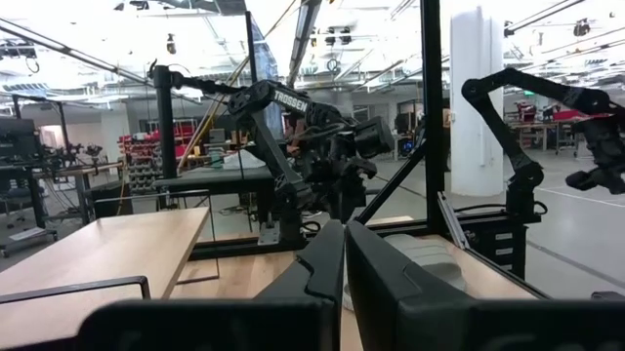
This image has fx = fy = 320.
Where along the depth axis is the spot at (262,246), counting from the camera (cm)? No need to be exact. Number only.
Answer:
70
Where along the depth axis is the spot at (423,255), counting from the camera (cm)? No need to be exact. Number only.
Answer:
53
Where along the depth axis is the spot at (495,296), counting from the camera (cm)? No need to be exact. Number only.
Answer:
48
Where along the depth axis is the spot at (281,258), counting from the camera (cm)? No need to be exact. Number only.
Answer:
66
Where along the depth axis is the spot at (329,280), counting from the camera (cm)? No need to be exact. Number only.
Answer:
6
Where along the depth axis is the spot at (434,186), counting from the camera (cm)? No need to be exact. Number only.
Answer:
78
